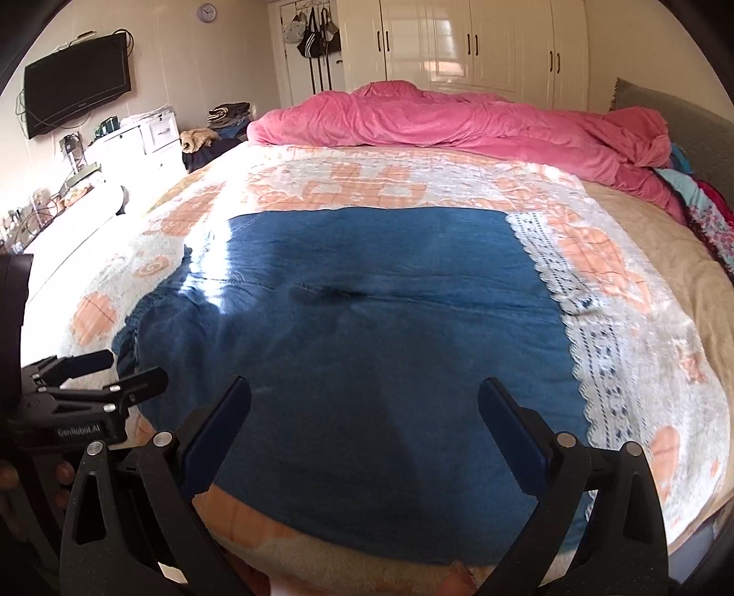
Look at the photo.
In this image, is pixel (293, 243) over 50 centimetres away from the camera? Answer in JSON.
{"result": false}

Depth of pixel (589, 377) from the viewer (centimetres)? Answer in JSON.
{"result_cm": 16.9}

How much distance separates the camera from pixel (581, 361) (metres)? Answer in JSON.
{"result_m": 0.179}

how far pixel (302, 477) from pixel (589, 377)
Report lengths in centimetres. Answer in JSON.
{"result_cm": 22.8}

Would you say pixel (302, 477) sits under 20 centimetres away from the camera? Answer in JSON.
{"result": true}

